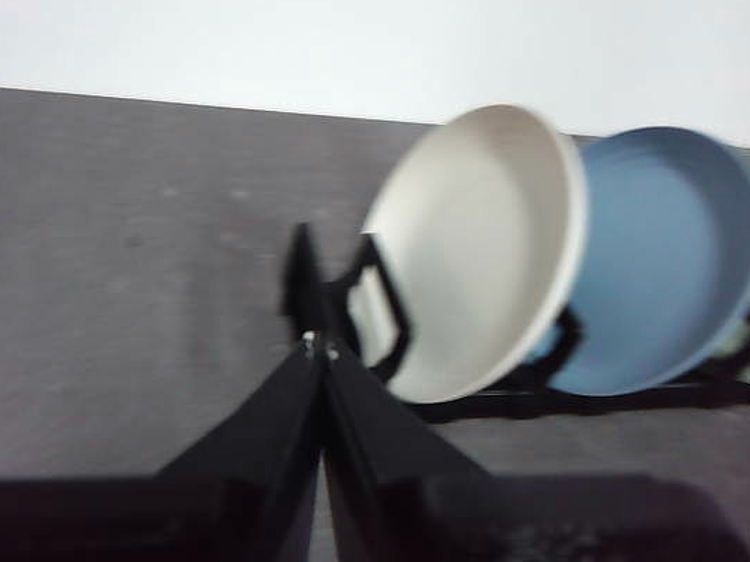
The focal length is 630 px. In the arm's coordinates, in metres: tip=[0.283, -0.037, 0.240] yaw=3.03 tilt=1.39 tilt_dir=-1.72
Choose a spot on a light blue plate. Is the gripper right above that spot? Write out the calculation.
Light blue plate: pixel (666, 282)
Going straight down, the gripper lands: below the picture
Error right in the picture: about 0.253 m
Error up in the picture: about 0.244 m
Picture right, in the arm's axes = (cos(yaw), sin(yaw)) = (cos(3.03), sin(3.03)) = (-0.994, 0.111)
Picture up, in the arm's axes = (-sin(yaw), cos(yaw)) = (-0.111, -0.994)
Move = error right * picture right + error up * picture up = 0.253 * (-0.994, 0.111) + 0.244 * (-0.111, -0.994) = (-0.279, -0.214) m
Target = tip + move = (0.283, -0.037) + (-0.279, -0.214) = (0.004, -0.251) m
Length of the move = sqrt((-0.279)^2 + (-0.214)^2) = 0.352 m
Lined up (within 0.02 m)? 0.352 >= 0.02, so no
